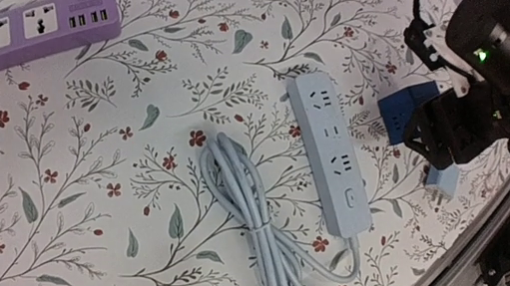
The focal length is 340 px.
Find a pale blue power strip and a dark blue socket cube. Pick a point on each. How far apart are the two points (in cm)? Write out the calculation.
Pale blue power strip: pixel (321, 122), depth ≈ 33.4 cm
Dark blue socket cube: pixel (397, 108), depth ≈ 35.7 cm
Difference in the image plane ≈ 10.4 cm
Depth difference = 35.7 - 33.4 = 2.3 cm
Distance = √(difference in the image plane² + depth difference²) = √(10.4² + 2.3²) = 10.7 cm
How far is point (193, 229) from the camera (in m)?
0.31
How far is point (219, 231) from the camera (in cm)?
31.8
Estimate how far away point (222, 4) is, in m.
0.36
